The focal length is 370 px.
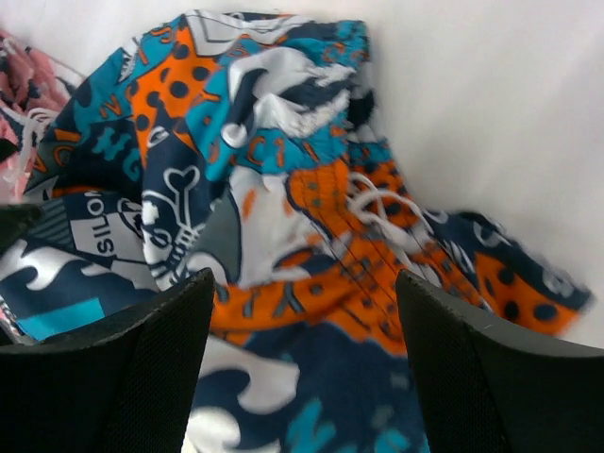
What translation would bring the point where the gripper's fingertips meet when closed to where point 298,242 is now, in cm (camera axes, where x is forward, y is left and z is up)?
(5.1, 0.0, 0.8)

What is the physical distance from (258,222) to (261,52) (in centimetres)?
10.9

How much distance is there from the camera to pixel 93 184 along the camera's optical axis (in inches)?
13.20

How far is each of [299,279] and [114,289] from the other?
12.0cm

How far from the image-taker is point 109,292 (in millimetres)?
225

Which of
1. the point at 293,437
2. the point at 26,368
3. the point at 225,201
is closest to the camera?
the point at 26,368

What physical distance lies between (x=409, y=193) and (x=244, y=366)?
141mm

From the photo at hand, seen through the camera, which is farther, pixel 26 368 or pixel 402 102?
pixel 402 102

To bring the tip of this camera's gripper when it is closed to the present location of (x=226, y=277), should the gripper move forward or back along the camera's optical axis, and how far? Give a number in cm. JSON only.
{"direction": "forward", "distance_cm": 3.9}

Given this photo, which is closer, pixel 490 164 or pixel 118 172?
pixel 490 164

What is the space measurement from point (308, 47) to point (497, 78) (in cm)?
12.0

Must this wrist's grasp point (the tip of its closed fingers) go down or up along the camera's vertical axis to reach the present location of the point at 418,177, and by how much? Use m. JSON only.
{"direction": "up", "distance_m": 0.048}

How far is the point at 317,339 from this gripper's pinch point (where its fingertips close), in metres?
0.053

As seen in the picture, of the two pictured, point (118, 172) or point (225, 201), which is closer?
point (225, 201)

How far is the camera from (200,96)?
0.229 m

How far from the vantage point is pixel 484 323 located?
87 mm

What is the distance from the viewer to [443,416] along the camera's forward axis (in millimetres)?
97

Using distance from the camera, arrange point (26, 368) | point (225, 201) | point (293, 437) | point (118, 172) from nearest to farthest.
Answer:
point (26, 368) < point (293, 437) < point (225, 201) < point (118, 172)

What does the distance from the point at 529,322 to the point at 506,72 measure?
147mm

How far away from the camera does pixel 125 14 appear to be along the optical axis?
342 mm

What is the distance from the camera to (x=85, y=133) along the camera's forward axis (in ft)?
1.013

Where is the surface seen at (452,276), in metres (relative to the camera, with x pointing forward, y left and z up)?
(0.209, -0.087, -0.029)

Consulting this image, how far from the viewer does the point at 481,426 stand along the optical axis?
0.075 m

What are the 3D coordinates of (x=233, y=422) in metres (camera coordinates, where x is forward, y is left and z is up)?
(0.162, 0.030, -0.087)

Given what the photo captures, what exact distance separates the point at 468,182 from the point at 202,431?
0.200 meters

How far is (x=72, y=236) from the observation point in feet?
0.891

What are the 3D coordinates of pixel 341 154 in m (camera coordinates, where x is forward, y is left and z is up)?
(0.207, -0.022, 0.041)
